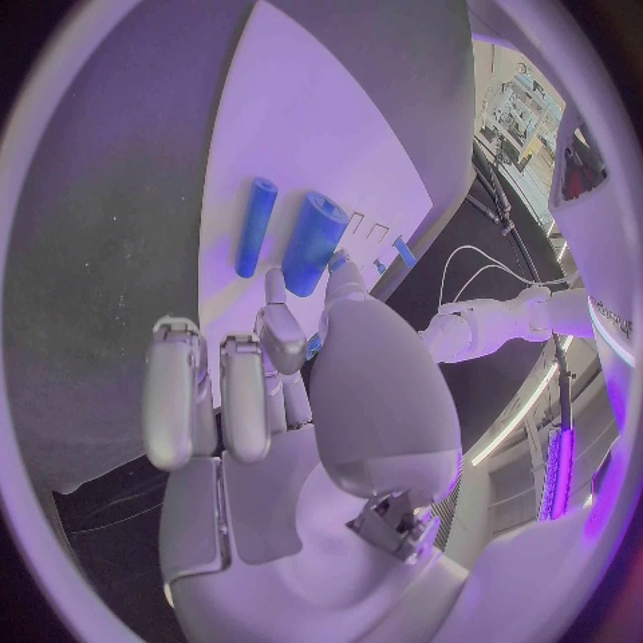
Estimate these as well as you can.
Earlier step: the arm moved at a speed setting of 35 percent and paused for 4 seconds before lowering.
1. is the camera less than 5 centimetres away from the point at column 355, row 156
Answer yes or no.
No.
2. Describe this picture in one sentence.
A pale robot hand with jointed fingers reaches over a light-coloured table with blue cylinders and smaller blue pieces on it, with a second robot arm off to the right.
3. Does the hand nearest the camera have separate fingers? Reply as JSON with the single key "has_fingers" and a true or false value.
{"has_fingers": true}
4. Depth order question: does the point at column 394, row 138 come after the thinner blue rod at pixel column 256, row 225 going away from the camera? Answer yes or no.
Yes.
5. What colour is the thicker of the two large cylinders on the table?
The thicker cylinder is blue.
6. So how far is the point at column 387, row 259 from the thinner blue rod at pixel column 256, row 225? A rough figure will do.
29 centimetres
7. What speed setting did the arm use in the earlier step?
35 percent
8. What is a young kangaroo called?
A joey
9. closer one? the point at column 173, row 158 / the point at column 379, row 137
The point at column 173, row 158 is nearer.
